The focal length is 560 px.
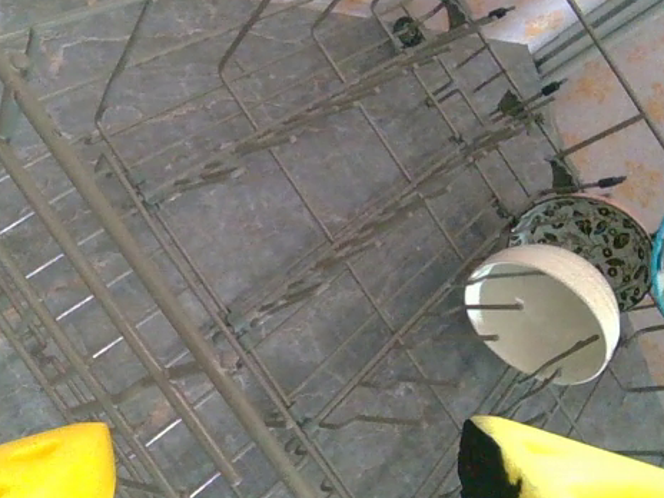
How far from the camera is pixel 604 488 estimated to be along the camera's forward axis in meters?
0.07

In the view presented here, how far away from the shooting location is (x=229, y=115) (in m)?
0.46

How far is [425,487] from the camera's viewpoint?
0.46 metres

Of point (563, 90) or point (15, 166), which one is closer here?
point (15, 166)

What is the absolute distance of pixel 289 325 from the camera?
0.43m

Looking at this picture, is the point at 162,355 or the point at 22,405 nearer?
the point at 22,405

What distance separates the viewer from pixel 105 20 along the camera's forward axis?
421mm

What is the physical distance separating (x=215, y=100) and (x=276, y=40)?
102 mm

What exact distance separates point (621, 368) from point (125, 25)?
1.999 feet

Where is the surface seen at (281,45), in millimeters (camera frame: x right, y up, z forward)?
(-47, 188, 514)

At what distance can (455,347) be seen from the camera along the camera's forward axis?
518 millimetres

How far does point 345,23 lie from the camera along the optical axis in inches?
22.54

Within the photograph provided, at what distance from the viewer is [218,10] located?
1.596ft

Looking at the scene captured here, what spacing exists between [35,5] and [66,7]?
22mm

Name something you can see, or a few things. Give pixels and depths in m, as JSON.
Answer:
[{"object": "dark-speckled bowl", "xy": [584, 235], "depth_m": 0.539}]

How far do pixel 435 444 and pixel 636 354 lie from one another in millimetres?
326

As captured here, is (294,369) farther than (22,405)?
Yes

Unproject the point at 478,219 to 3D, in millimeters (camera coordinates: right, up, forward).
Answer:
(148, 30, 591)
